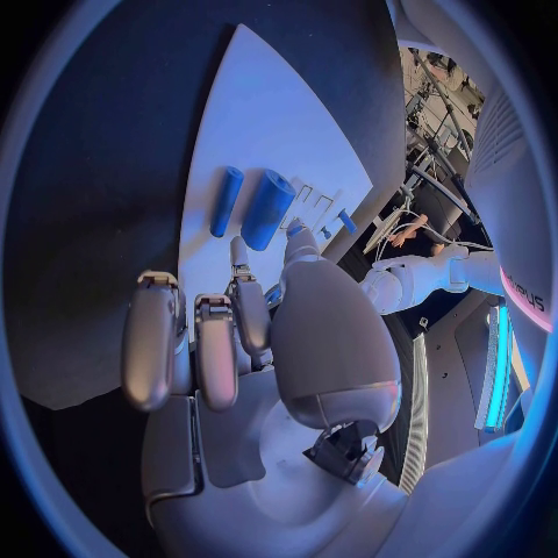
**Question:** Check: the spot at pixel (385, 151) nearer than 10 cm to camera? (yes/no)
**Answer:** No

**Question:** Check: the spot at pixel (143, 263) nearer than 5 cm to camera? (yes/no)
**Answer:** No

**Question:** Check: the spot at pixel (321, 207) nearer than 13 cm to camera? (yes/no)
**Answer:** No

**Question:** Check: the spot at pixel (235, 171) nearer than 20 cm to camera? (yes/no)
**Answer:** Yes

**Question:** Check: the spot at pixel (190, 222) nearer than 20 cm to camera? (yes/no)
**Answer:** Yes

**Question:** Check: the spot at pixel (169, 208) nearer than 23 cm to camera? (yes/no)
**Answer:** Yes

